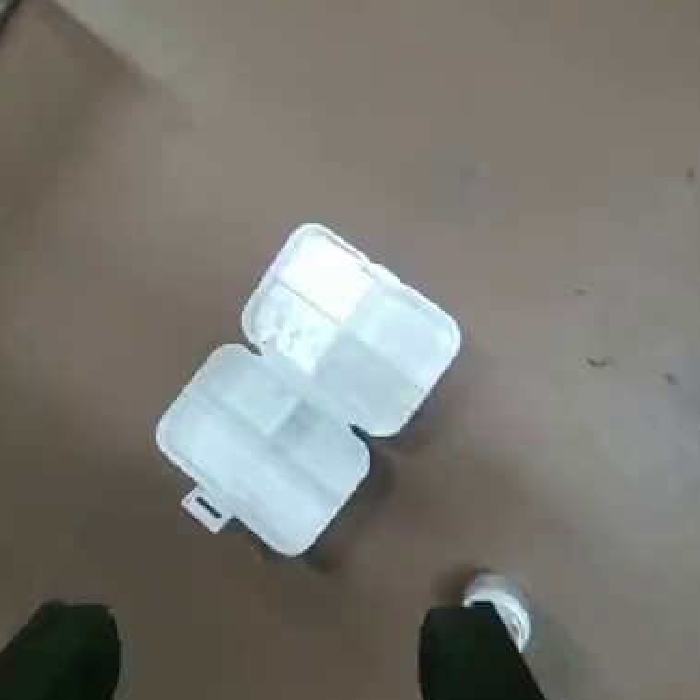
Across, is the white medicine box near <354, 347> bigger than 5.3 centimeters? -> Yes
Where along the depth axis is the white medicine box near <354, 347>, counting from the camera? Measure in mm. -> About 382 millimeters
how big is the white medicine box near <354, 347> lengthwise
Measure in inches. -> About 6 inches
